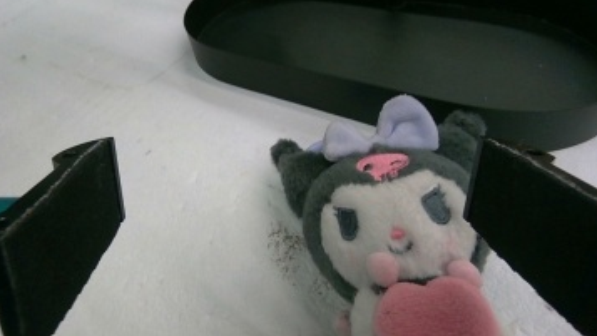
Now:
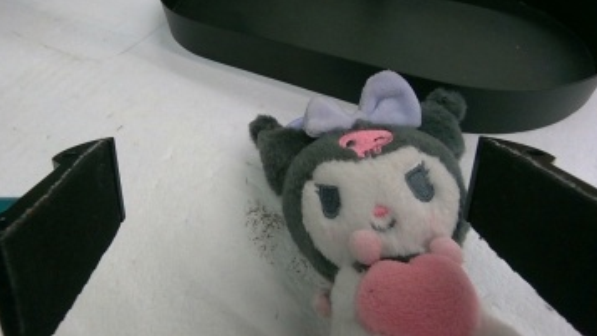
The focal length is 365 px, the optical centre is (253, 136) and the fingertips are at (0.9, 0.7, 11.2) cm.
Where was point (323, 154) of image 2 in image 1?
[341, 178]
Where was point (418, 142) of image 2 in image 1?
[434, 166]
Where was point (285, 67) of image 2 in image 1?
[305, 92]
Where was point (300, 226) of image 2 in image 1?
[319, 248]
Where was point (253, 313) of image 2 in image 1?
[276, 334]
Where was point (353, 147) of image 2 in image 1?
[370, 171]
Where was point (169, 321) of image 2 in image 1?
out of view
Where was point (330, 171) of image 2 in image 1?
[347, 194]
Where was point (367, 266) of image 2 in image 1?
[384, 288]
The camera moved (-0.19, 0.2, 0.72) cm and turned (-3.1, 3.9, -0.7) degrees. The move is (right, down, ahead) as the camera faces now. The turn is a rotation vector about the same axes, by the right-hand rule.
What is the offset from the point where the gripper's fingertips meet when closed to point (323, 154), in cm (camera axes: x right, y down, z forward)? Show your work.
Same point in image 1: (341, 178)
Lens distortion: small
With the camera's turn undone = (341, 178) rotated by (3.1, -3.9, 0.7) degrees = (314, 159)
Shift in x = 314 - 323 = -9 px, too small to triangulate
Depth by eye ≈ 12.7 cm
Right of the camera = (x - centre x) × depth / focal length = (323 - 253) × 12.7 / 365 = 2.4 cm
Down from the camera = (y - centre y) × depth / focal length = (154 - 136) × 12.7 / 365 = 0.6 cm
From the fingertips = (right, down, depth) - fingertips = (2.4, 0.6, 12.7) - (0.9, 0.7, 11.2) = (1.5, -0.1, 1.5) cm
Would the fingertips close on that exact spot? maybe
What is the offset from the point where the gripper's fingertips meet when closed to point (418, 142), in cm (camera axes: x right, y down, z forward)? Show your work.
Same point in image 1: (434, 166)
Lens distortion: small
With the camera's turn undone = (434, 166) rotated by (3.1, -3.9, 0.7) degrees = (403, 148)
Shift in x = 403 - 418 = -15 px
Pixels from centre = 403 - 253 = 150 px
Depth = (focal length × move right - pixels from centre × move ahead) / shift = (365 × (-0.19) - 150 × 0.72) / (-15) = (-69.35 - 108) / (-15) = -177.35 / (-15) = 11.8 cm
Right of the camera = (x - centre x) × depth / focal length = (418 - 253) × 11.8 / 365 = 5.3 cm
Down from the camera = (y - centre y) × depth / focal length = (142 - 136) × 11.8 / 365 = 0.2 cm
From the fingertips = (right, down, depth) - fingertips = (5.3, 0.2, 11.8) - (0.9, 0.7, 11.2) = (4.4, -0.5, 0.6) cm
Would the fingertips close on that exact spot? maybe
